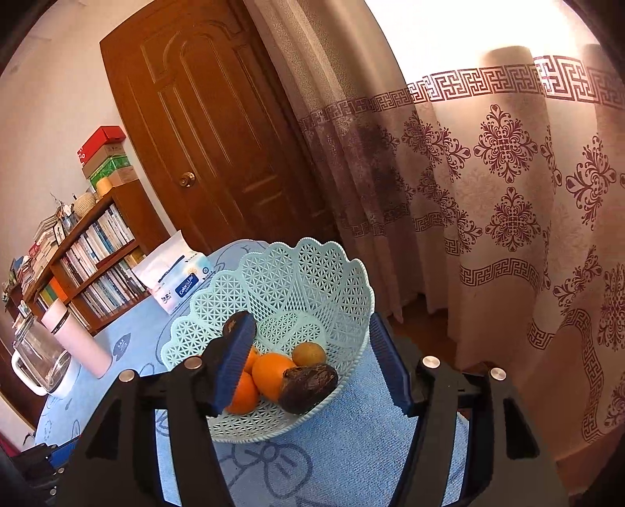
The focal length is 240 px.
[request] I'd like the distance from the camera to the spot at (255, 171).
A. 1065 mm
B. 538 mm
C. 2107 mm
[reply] A. 1065 mm
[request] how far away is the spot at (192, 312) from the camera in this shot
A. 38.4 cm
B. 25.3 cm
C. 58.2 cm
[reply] B. 25.3 cm
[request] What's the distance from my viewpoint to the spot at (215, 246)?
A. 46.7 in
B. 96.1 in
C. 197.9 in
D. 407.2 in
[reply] A. 46.7 in
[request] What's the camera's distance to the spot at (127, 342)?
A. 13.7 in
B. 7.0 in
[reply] A. 13.7 in
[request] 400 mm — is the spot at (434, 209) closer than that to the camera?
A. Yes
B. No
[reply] B. No
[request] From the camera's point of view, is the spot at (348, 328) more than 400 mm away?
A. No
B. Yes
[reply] A. No
